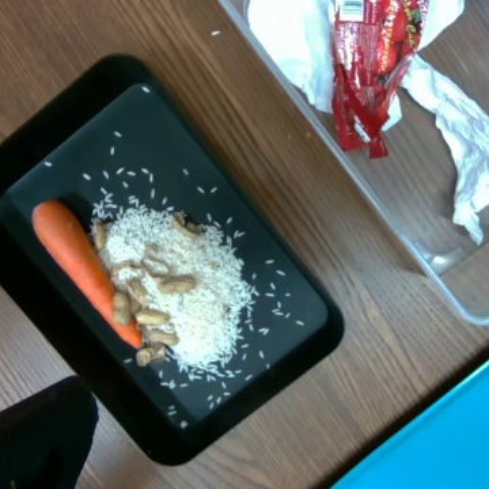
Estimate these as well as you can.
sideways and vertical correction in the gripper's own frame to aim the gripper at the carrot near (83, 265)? 0.174 m left; 0.092 m down
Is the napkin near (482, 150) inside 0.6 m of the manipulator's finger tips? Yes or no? yes
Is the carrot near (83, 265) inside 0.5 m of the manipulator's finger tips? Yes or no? yes
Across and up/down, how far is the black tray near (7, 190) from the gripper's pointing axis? 0.242 m left; 0.043 m down
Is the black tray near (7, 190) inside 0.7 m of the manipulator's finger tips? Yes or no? yes
